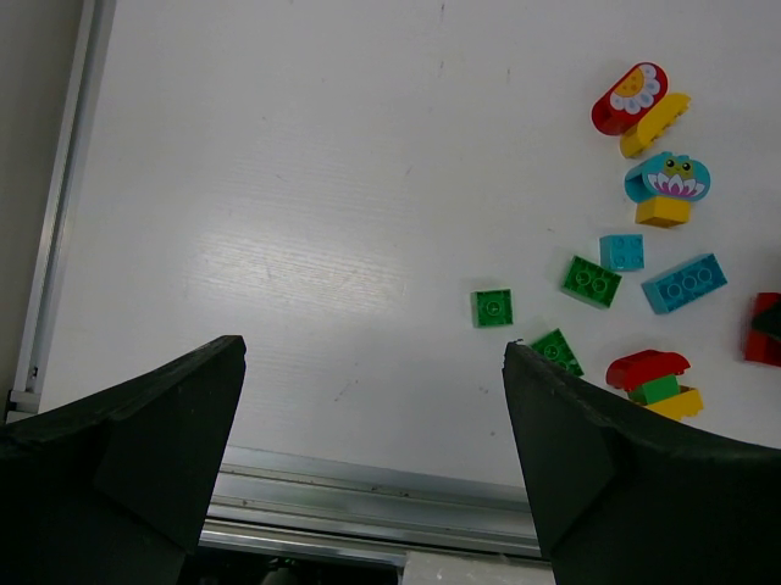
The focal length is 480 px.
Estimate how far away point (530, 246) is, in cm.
44.6
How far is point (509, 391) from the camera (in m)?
0.141
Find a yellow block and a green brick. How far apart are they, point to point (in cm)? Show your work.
Yellow block: at (674, 104), depth ≈ 42.4 cm
Green brick: at (590, 283), depth ≈ 42.6 cm
Offset in the image plane ≈ 17.7 cm
Depth offset = 42.6 - 42.4 = 0.2 cm
Total distance = √(offset in the image plane² + depth offset²) = √(17.7² + 0.2²) = 17.7 cm
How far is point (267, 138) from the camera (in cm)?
43.8
